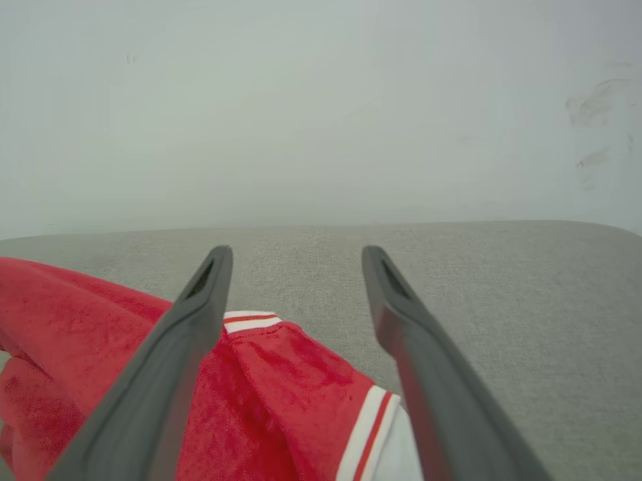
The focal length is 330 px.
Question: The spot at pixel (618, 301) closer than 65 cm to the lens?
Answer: Yes.

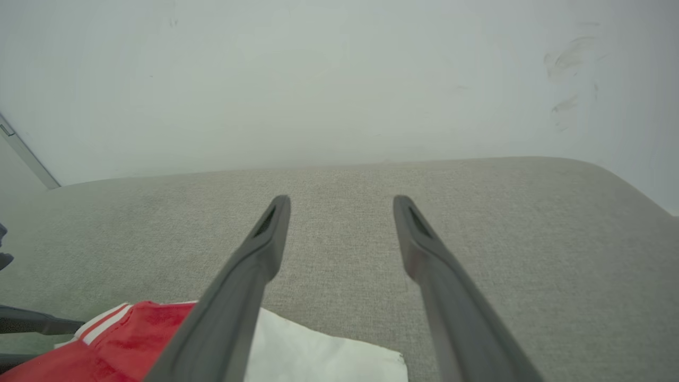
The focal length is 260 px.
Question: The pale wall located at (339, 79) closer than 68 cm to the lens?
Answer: Yes.

